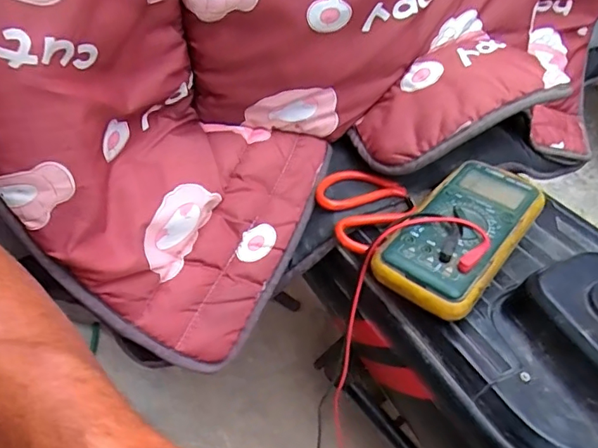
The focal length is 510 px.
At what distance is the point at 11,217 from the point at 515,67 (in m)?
0.489

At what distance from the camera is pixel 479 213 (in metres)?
0.476

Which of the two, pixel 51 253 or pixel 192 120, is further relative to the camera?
pixel 192 120

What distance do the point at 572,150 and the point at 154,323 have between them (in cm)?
66.4

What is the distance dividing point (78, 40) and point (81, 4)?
2.3 cm

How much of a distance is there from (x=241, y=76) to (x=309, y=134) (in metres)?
0.109

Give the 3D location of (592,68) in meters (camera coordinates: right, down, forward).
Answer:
(0.508, -0.268, 0.884)

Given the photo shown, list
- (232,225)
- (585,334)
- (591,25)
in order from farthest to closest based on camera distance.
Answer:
1. (591,25)
2. (232,225)
3. (585,334)

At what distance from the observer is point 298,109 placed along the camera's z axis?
530 millimetres

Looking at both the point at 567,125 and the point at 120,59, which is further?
the point at 567,125

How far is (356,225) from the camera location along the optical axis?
51.2cm

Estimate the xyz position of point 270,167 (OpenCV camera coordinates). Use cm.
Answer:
(-2.9, -5.9, 52.9)

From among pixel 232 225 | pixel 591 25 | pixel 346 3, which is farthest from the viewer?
pixel 591 25

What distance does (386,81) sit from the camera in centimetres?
53.8

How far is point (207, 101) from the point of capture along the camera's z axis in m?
0.510

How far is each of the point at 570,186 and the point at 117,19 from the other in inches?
46.12

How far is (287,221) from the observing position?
52.4 cm

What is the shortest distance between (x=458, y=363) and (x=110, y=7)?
1.231 feet

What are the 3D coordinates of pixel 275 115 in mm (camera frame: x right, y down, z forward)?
(-24, -113, 531)

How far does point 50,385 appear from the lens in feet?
0.629

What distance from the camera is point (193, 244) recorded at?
49.5cm

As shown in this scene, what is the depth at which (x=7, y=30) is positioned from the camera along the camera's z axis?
29.4 cm

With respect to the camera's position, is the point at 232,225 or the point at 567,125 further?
the point at 567,125
